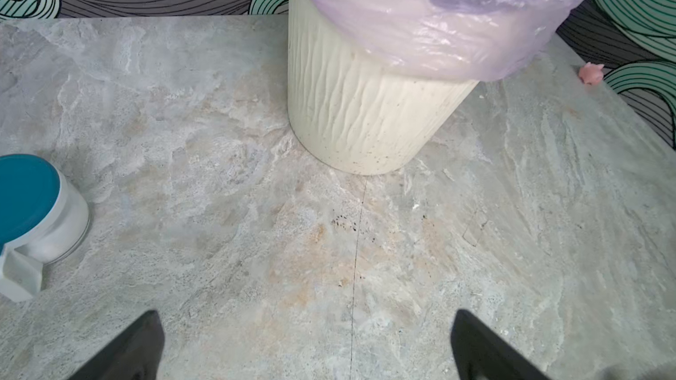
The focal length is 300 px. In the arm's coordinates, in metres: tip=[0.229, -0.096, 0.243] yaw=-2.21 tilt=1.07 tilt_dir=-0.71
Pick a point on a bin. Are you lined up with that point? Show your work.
Bin: pixel (372, 116)
Going straight down, the gripper lands at: (275, 356)
Error right in the image ~ 0.088 m
Error up in the image ~ 0.194 m
Image right, in the arm's axes = (cos(yaw), sin(yaw)) = (cos(-2.21), sin(-2.21)) = (-0.597, -0.803)
Image up, in the arm's axes = (-sin(yaw), cos(yaw)) = (0.803, -0.597)
Move = error right * image right + error up * image up = 0.088 * (-0.597, -0.803) + 0.194 * (0.803, -0.597) = (0.103, -0.186) m
New position = tip + move = (0.229, -0.096) + (0.103, -0.186) = (0.332, -0.282) m
Distance to move = sqrt(0.103**2 + (-0.186)**2) = 0.213 m
Lined up (within 0.02 m)? 0.213 >= 0.02, so no
